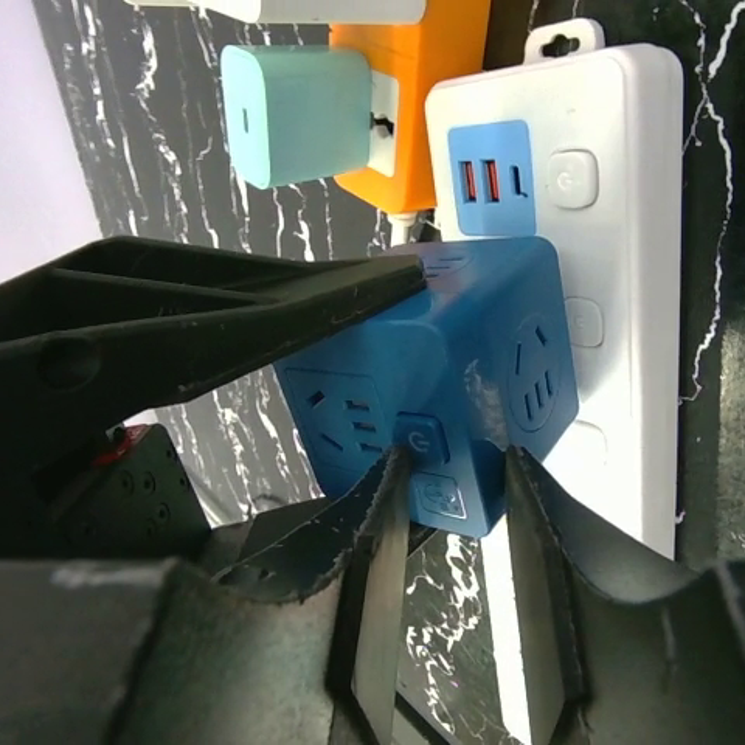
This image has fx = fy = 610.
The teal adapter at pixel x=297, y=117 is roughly 5 centimetres across.
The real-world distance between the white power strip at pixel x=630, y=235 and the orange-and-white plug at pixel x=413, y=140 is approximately 9 centimetres.
